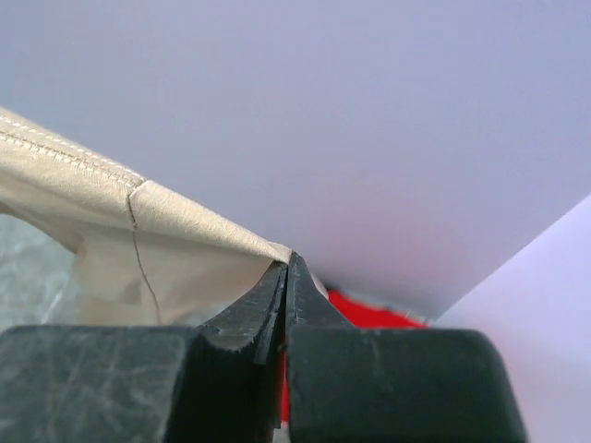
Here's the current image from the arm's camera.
Is point column 536, row 73 more remote from the camera than point column 63, row 127?
A) No B) Yes
A) No
Is point column 373, row 223 more remote from the camera than point column 277, row 284?
A) Yes B) No
A) Yes
Is point column 6, row 293 more remote from the camera than point column 520, row 65?
A) Yes B) No
A) Yes
How far is point column 194, row 16 from where the picture was taken?
A) 0.385 m B) 0.541 m
A) 0.385 m
Find the real distance, not the image one, between point column 63, row 127 and point column 194, row 16.
A) 0.068 m B) 0.703 m C) 0.147 m D) 0.322 m
D) 0.322 m
Judging from the image, how far is point column 373, row 223 from point column 277, row 284?
A) 4.406 m B) 0.982 m C) 0.464 m D) 2.080 m
C) 0.464 m
What's the length of the vector from point column 536, row 73 to point column 520, row 65 in m?
0.017 m.
